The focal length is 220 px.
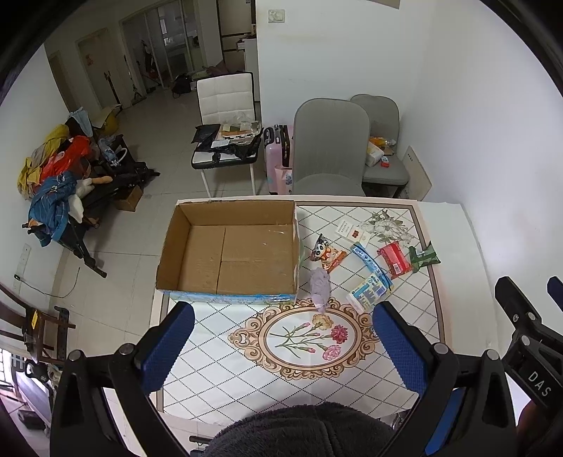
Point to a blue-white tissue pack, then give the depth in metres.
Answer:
[368, 291], 0.508 metres

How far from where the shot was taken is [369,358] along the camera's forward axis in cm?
46.5

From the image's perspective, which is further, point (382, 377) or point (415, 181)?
point (415, 181)

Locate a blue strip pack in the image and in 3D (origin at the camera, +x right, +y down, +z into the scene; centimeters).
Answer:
(371, 264), at (24.9, 7.0, 57.5)

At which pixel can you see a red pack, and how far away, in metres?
[394,261], 0.570 metres

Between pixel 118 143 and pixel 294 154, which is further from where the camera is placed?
pixel 118 143

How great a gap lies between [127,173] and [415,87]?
2359mm

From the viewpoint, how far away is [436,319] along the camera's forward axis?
1.645ft

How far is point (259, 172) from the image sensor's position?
1784 mm

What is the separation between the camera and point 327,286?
53.1 centimetres

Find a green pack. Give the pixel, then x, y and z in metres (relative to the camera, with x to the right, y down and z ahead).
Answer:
(424, 256), at (0.431, 0.052, 0.556)

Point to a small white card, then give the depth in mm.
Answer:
(347, 226), 658 mm

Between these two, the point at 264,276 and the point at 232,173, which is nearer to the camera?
the point at 264,276

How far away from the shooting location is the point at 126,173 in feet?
4.935

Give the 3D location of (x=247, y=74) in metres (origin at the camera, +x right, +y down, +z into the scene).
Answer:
(-0.236, -1.101, 1.120)

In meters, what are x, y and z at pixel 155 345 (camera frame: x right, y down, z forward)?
(-0.054, 0.044, 0.071)

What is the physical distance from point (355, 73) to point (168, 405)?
1.763 m

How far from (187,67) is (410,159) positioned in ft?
14.018

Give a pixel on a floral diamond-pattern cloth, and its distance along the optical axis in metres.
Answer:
(246, 379), 0.445 metres

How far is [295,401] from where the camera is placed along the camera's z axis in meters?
0.417

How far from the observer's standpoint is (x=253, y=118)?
4.518ft

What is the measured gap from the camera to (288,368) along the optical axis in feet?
1.512

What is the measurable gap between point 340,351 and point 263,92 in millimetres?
1429
